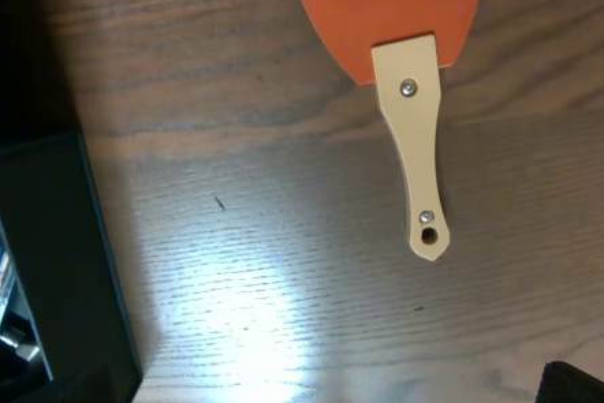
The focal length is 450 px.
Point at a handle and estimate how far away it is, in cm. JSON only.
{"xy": [403, 59], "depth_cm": 23.2}
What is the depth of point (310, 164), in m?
0.268
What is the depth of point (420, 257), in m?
0.291
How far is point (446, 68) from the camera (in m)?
0.250
